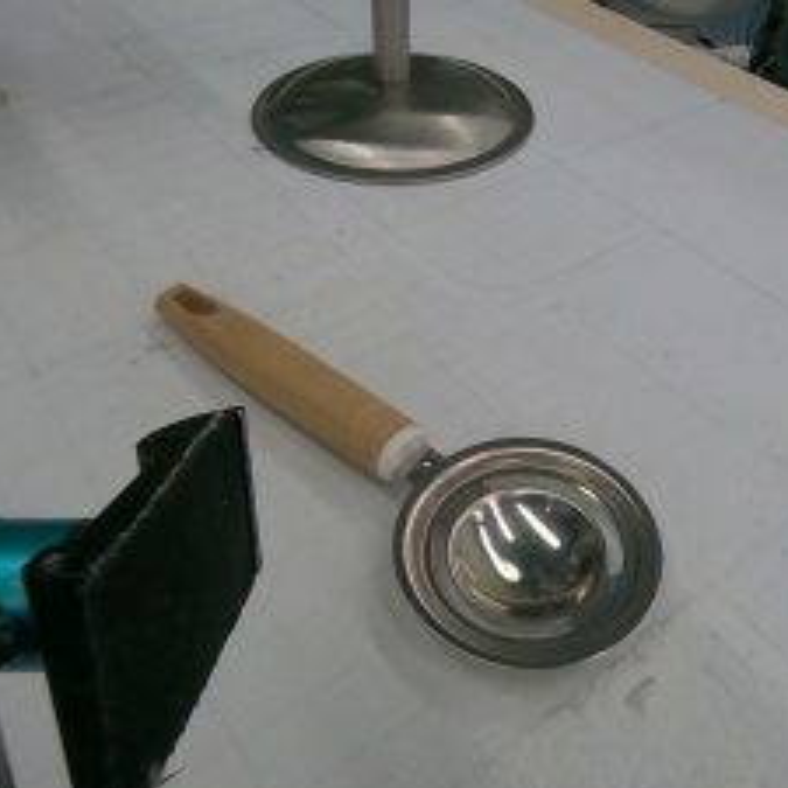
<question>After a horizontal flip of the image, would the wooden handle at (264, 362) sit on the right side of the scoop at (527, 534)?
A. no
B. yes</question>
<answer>B</answer>
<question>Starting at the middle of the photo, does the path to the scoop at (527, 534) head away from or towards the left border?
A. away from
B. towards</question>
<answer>A</answer>
